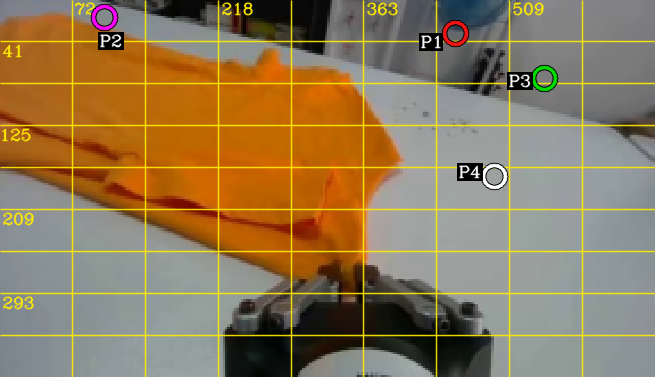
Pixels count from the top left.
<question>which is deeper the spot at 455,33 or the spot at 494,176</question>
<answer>the spot at 455,33</answer>
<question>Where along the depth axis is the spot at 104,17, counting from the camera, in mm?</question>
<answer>about 554 mm</answer>
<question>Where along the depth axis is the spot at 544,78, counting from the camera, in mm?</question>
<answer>about 1763 mm</answer>
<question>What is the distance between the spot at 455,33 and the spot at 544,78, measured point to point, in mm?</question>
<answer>about 541 mm</answer>
